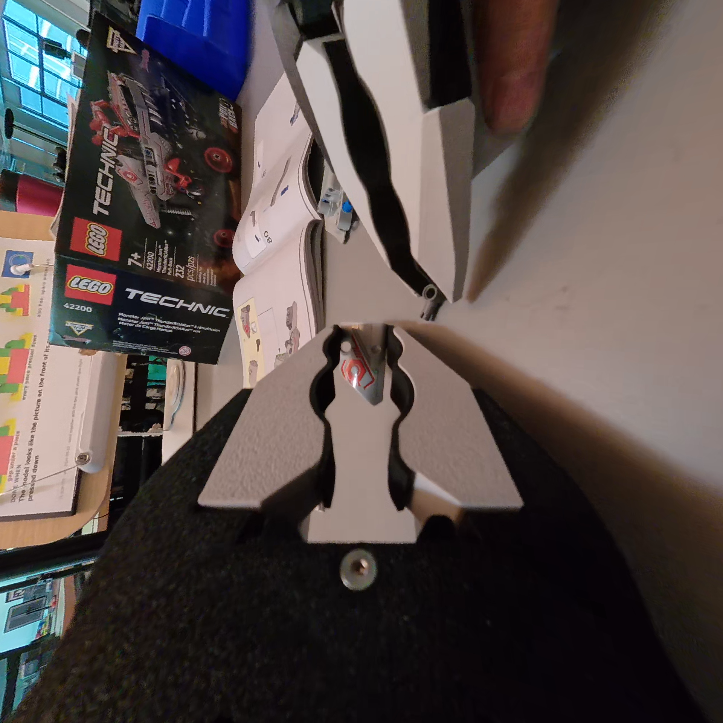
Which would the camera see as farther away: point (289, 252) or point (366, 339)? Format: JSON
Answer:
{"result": "point (289, 252)"}
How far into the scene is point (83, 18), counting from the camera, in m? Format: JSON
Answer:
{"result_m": 4.53}
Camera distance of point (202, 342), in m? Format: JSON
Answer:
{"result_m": 0.33}
